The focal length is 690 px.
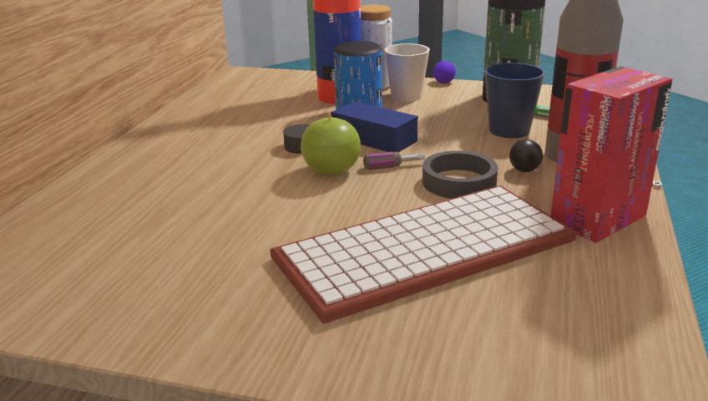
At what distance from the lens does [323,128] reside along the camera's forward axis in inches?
34.59

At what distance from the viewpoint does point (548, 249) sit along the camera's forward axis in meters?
0.735

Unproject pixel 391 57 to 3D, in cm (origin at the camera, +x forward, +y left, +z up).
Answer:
(112.7, -6.2, 23.2)

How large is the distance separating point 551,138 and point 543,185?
89mm

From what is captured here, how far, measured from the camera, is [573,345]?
59.9cm

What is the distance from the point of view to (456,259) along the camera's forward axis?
693mm

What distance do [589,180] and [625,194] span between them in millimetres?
52

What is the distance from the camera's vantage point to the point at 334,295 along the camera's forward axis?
0.644 meters

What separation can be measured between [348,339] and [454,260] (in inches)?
5.75

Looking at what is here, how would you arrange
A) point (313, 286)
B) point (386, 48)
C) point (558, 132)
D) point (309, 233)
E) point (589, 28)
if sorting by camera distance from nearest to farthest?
1. point (313, 286)
2. point (309, 233)
3. point (589, 28)
4. point (558, 132)
5. point (386, 48)

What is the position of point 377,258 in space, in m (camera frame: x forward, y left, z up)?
(0.698, -0.024, -0.058)

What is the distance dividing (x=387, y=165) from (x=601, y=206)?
296 mm

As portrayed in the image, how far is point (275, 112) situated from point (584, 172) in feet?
1.831

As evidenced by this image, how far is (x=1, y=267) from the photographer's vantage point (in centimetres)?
73.1

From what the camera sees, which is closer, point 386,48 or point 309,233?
point 309,233

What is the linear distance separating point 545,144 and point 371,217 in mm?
301

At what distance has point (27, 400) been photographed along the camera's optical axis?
911 millimetres

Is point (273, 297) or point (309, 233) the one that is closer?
point (273, 297)

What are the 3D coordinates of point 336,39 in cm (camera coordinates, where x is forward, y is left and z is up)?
(111.0, 2.7, 25.7)

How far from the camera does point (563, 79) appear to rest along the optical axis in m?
0.885

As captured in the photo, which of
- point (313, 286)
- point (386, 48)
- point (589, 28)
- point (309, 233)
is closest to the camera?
point (313, 286)

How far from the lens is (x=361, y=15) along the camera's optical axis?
1.159 m
